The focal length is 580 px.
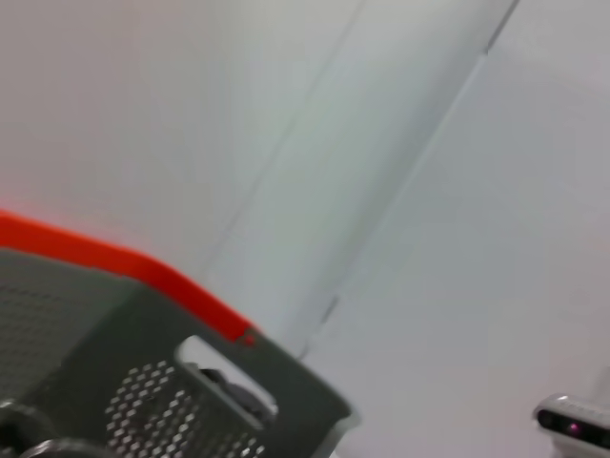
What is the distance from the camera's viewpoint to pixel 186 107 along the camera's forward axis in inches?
19.65

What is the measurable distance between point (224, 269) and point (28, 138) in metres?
0.302

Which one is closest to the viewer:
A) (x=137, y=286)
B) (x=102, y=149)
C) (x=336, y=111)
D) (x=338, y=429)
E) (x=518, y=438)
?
(x=338, y=429)

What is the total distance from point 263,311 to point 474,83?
1.652ft

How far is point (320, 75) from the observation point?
0.626m

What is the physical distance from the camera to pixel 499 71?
930 mm

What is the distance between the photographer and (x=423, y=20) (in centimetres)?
73.9

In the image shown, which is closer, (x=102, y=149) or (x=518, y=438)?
(x=102, y=149)

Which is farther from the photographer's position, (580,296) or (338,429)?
(580,296)

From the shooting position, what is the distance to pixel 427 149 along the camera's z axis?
953 millimetres

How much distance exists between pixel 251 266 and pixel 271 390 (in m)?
0.253

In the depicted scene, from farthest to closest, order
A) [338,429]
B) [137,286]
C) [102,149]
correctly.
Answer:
[137,286] > [102,149] > [338,429]

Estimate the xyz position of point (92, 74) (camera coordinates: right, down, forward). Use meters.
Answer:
(-0.147, -0.112, 0.417)

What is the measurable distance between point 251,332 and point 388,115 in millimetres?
416

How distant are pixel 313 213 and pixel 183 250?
22.6 centimetres

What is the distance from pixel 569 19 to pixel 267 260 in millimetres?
607

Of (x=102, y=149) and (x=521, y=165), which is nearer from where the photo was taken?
(x=102, y=149)

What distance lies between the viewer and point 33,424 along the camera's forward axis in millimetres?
495

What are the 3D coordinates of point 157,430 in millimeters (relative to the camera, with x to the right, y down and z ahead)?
(-122, 171, 505)

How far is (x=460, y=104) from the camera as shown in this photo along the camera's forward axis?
3.113 ft

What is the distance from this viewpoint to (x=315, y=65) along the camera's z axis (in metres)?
0.609

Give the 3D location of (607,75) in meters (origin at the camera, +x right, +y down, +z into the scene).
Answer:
(0.458, -0.233, 0.870)

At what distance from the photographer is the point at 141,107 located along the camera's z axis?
18.24 inches
